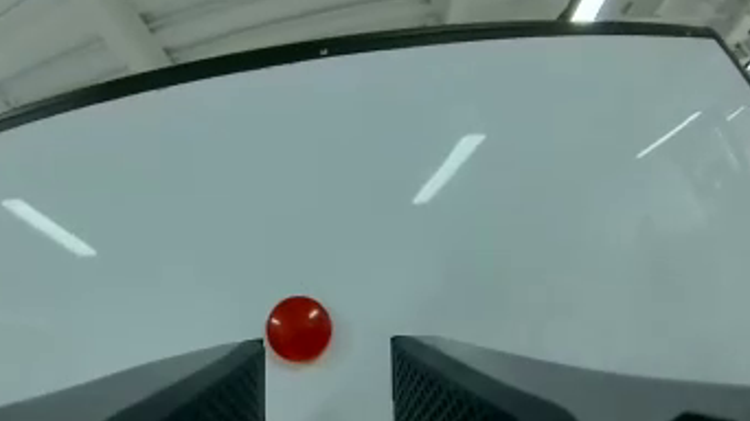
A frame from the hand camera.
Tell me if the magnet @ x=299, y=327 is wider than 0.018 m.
Yep
